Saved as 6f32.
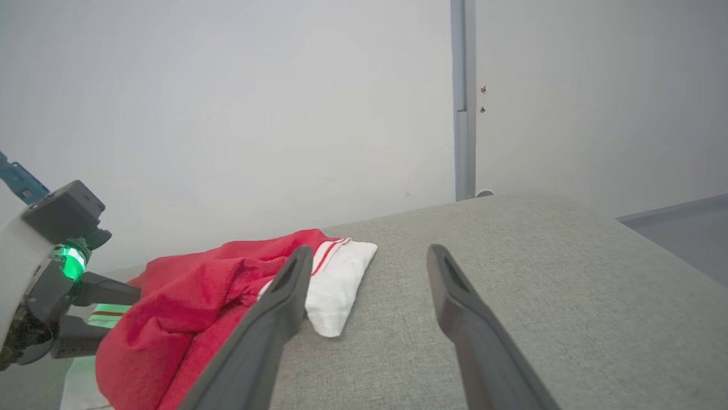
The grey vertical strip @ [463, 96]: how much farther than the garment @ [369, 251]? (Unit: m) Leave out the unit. 0.241
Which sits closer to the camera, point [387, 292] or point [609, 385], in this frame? point [609, 385]
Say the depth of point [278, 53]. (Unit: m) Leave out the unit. 0.435
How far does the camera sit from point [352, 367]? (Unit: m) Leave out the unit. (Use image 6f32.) 0.204
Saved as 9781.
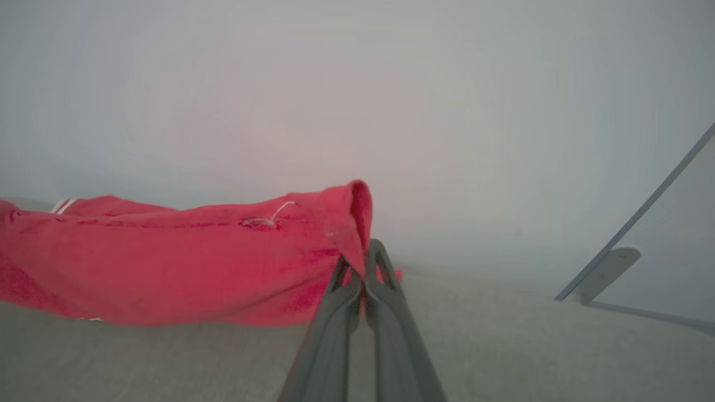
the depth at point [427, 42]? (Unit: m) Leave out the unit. 0.218
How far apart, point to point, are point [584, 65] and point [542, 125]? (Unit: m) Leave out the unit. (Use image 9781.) 0.055
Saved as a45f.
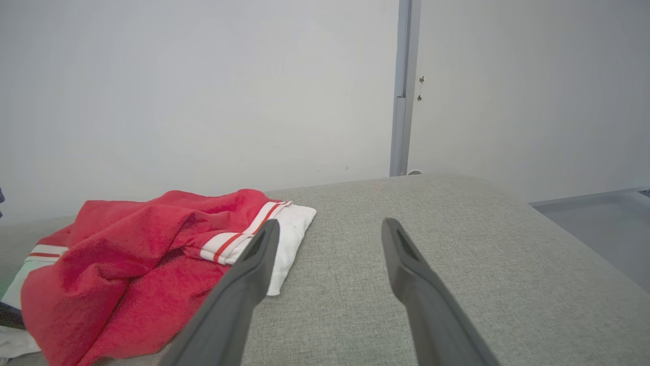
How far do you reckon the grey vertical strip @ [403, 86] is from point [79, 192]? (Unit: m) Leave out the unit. 0.700
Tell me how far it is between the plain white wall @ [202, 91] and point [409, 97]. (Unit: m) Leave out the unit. 0.420
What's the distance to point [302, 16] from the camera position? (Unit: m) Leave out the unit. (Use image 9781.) 0.218
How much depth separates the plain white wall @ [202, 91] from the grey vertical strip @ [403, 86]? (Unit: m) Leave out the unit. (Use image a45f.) 0.102
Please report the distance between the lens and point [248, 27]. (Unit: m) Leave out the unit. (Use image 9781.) 0.229
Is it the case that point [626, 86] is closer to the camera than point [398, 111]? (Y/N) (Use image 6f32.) N
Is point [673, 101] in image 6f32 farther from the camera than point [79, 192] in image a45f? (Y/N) Y
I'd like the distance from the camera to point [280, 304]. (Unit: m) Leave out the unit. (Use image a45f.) 0.201
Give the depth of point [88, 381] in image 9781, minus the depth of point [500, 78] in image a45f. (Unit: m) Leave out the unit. -0.380
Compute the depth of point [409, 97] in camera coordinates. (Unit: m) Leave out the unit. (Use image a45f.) 0.554
